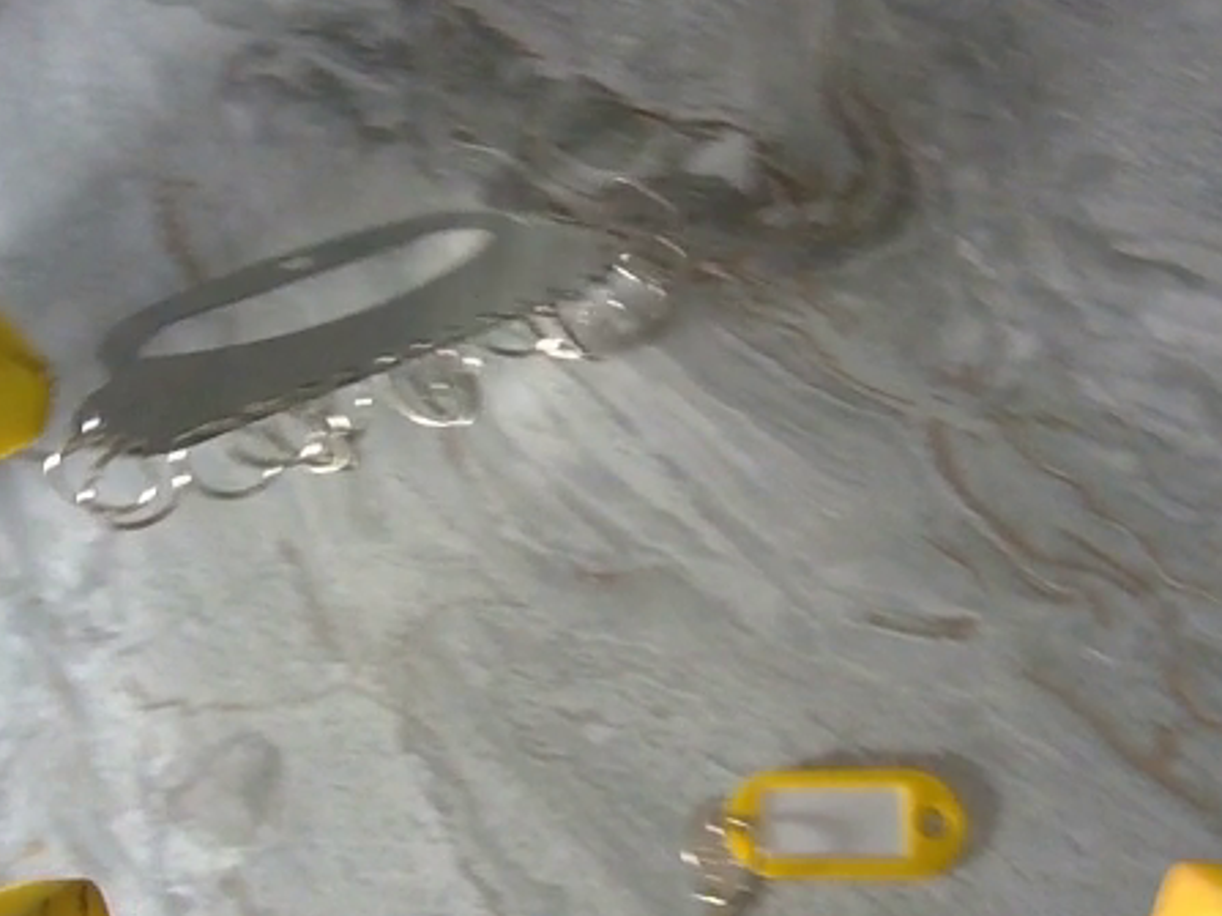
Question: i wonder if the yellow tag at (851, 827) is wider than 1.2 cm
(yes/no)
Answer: yes

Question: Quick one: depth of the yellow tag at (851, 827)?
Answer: 22.0 cm

